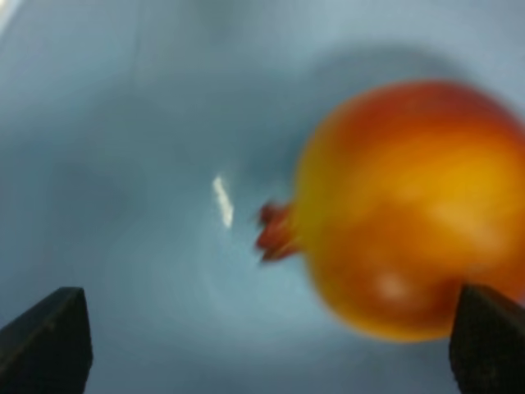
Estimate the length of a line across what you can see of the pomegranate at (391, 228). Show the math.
Physical size ≈ 7.4 cm
Opposite edges: (391, 85), (391, 339)
Apparent size = 339 - 85 = 254 px
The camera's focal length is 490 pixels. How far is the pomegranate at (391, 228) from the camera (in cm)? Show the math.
Distance from the camera = focal length * physical size / apparent size = 490 * 7.4 / 254 = 14.3 cm
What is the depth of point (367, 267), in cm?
13.6
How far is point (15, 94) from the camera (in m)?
0.135
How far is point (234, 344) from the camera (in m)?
0.194
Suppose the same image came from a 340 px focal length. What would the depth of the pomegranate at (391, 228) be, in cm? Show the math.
Distance from the camera = focal length * physical size / apparent size = 340 * 7.4 / 254 = 9.9 cm
